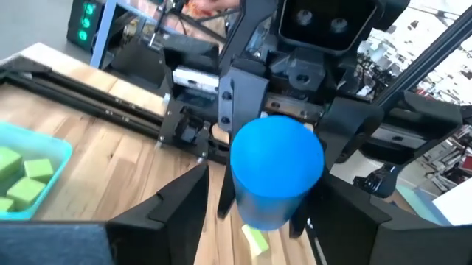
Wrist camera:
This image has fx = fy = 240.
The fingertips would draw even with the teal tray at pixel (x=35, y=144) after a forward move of 23.1 cm.
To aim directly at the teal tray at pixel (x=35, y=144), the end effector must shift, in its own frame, down.
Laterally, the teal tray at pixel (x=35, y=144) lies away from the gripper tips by 31.6 cm left.
